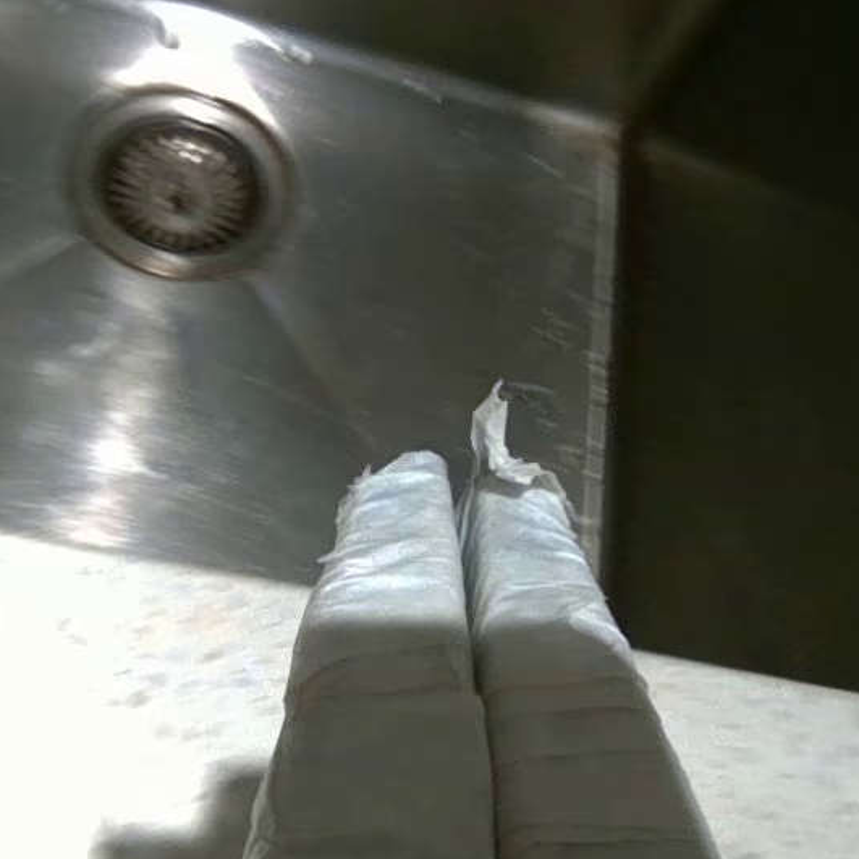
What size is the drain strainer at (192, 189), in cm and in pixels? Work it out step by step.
Actual span: about 11.0 cm
Edges: (79, 152), (279, 218)
Span in pixels = sqrt((279 - 79)^2 + (218 - 152)^2) = 211 px
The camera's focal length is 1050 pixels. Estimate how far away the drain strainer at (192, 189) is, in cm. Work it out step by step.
Depth = focal length * actual span / span in pixels = 1050 * 11.0 / 211 = 54.7 cm
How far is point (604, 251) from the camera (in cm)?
58.7
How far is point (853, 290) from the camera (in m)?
0.358
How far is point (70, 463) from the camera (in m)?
0.483
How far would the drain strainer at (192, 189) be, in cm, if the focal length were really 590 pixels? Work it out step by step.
Depth = focal length * actual span / span in pixels = 590 * 11.0 / 211 = 30.8 cm
